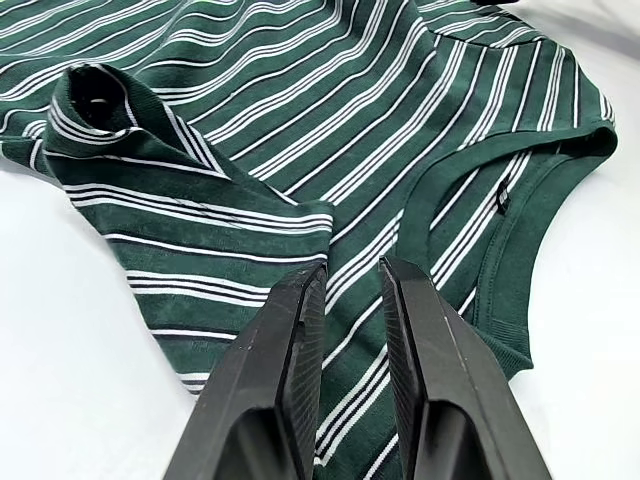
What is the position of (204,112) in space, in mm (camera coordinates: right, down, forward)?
(-83, -97, 204)

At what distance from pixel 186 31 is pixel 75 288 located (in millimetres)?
202

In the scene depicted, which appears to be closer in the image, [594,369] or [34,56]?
[594,369]

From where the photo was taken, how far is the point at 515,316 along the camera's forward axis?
0.149 meters

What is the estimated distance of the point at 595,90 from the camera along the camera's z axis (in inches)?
9.00

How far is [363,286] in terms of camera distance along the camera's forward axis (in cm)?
15.4

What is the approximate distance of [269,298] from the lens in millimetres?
75

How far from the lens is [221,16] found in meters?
0.245

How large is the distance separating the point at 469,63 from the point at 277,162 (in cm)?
18.0

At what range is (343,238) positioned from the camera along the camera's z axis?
0.168 meters

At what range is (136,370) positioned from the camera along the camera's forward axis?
134mm

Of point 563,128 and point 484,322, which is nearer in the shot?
point 484,322

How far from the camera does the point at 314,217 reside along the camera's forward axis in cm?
16.4

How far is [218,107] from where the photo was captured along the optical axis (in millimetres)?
206

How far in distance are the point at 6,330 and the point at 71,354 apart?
0.033 meters

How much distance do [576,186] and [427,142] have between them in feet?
0.327

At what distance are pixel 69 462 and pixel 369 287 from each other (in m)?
0.143

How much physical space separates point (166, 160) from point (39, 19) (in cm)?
23.4

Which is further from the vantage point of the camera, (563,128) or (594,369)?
(563,128)

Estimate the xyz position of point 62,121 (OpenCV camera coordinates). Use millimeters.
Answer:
(-119, -60, 134)

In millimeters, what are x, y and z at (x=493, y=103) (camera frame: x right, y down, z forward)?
(121, -112, 222)
